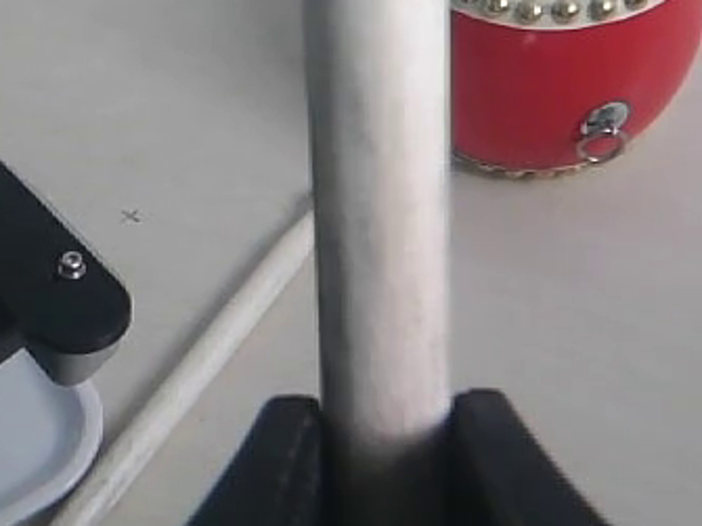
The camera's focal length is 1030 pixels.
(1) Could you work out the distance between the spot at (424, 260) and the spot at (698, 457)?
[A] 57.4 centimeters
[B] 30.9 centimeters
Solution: B
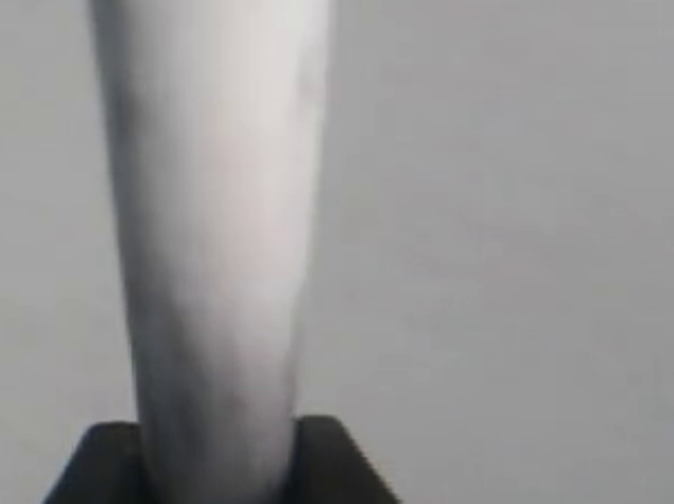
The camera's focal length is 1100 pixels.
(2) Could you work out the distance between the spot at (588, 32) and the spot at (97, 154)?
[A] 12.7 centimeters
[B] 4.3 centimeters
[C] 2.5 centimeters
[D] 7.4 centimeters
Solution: A
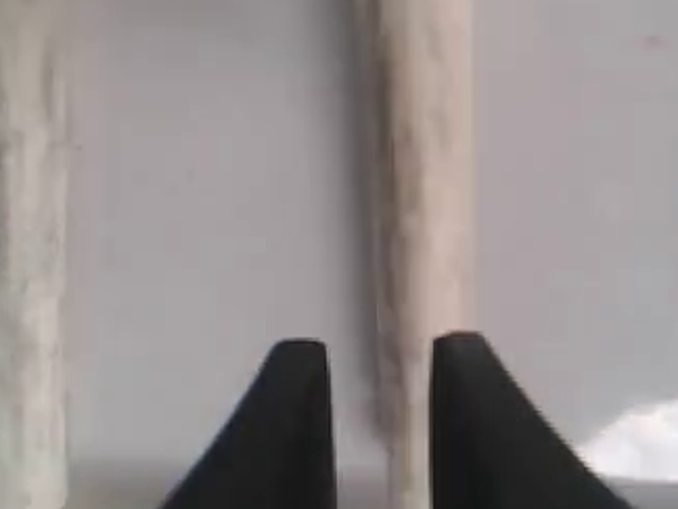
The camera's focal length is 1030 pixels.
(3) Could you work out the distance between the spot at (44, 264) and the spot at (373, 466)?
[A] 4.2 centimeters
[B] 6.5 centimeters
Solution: B
